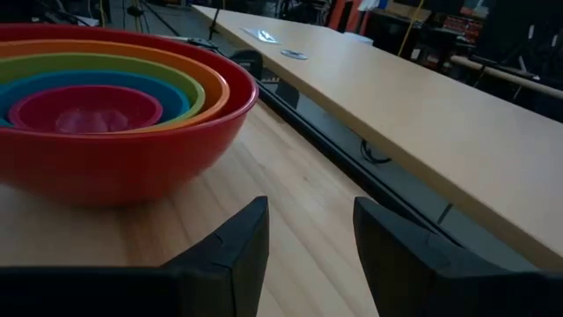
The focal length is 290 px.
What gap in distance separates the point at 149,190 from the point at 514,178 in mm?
477

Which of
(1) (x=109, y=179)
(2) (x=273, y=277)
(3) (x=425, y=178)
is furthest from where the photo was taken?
(3) (x=425, y=178)

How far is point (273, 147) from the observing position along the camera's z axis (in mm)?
404

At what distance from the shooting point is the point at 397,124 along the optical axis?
48.8 centimetres

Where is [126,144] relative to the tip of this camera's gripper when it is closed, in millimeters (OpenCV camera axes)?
(-104, -27, 61)

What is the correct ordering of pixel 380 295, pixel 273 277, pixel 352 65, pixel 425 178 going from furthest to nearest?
pixel 352 65 → pixel 425 178 → pixel 273 277 → pixel 380 295

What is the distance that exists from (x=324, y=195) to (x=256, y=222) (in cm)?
25.8

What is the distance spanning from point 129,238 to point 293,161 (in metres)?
0.216

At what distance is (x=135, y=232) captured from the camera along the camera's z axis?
0.232 meters

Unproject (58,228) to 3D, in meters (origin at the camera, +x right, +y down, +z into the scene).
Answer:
(-0.174, 0.053, 0.219)

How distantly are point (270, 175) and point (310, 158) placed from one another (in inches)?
3.21

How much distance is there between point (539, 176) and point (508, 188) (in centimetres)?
11.3

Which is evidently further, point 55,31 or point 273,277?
point 55,31

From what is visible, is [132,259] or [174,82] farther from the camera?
[174,82]

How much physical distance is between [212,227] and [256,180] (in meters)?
0.089

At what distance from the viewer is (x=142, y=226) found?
0.781 feet

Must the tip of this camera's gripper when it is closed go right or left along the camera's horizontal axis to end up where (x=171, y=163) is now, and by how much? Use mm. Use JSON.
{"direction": "left", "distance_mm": 89}

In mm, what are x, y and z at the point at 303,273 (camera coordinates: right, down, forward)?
(17, 93, 234)

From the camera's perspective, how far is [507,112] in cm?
75.9

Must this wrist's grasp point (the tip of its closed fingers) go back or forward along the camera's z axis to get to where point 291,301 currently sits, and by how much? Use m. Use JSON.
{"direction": "forward", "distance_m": 0.102}

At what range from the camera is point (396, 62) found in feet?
3.286

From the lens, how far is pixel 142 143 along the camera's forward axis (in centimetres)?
17.5

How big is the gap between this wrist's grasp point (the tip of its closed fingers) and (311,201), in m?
0.212

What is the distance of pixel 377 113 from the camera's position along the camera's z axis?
514 millimetres

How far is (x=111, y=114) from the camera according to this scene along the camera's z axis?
11.85 inches

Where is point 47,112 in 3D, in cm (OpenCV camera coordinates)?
(-22.1, -4.5, 26.6)

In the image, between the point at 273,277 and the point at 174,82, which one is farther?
the point at 174,82
